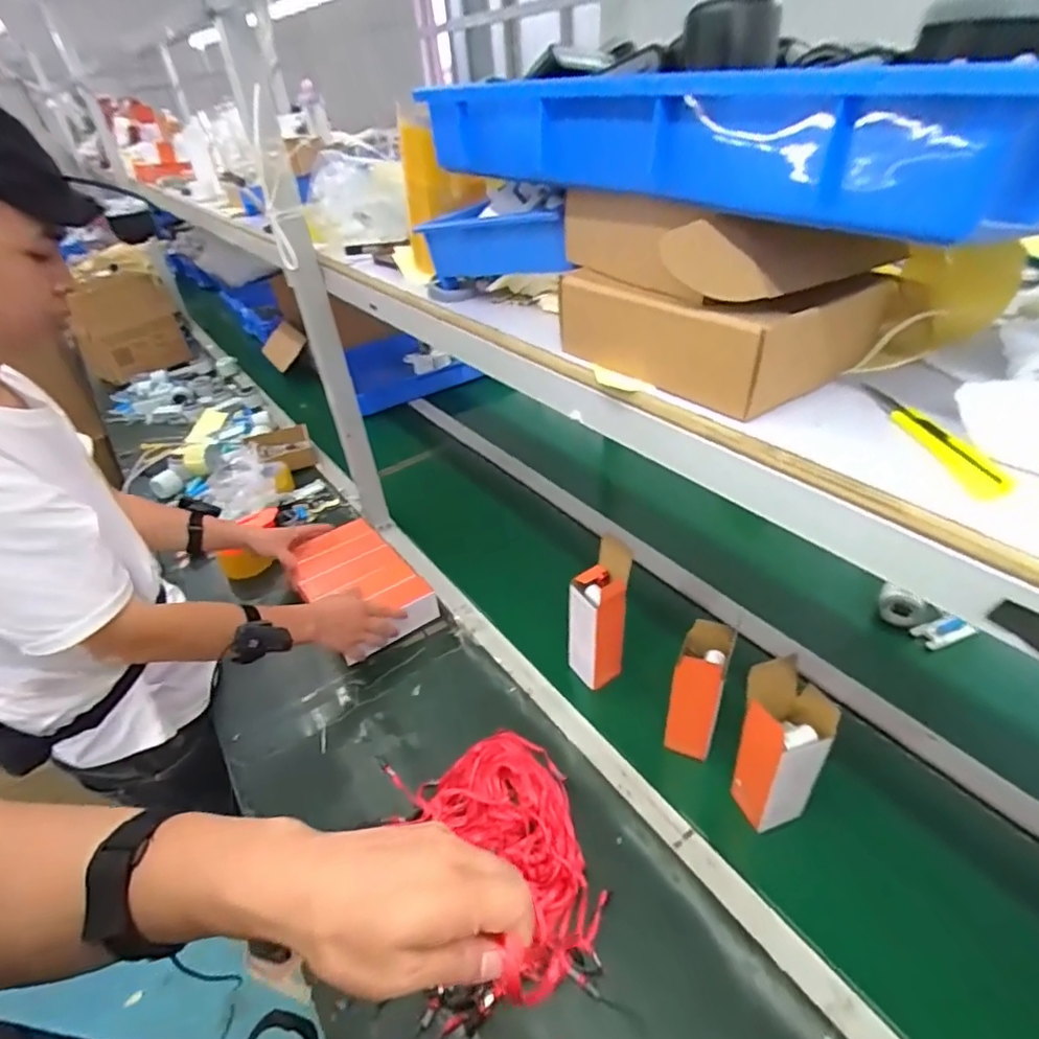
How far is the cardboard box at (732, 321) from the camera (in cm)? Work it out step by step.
Edges: (567, 256), (905, 315)
Real span across the line of sight ~ 28.7 cm
Apparent span = sqrt((905 - 567)**2 + (315 - 256)**2) = 343 px
Focal length ~ 580 px
Distance = focal length * real span / apparent span = 580 * 28.7 / 343 = 48.5 cm
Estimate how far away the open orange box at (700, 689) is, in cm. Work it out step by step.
Edges: (713, 621), (681, 755)
Real span across the line of sight ~ 18.1 cm
Apparent span = sqrt((713 - 681)**2 + (755 - 621)**2) = 138 px
Distance = focal length * real span / apparent span = 580 * 18.1 / 138 = 76.1 cm
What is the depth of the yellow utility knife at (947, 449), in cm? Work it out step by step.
Edges: (865, 383), (988, 501)
Real span across the line of sight ~ 11.3 cm
Apparent span = sqrt((988 - 865)**2 + (501 - 383)**2) = 170 px
Distance = focal length * real span / apparent span = 580 * 11.3 / 170 = 38.6 cm
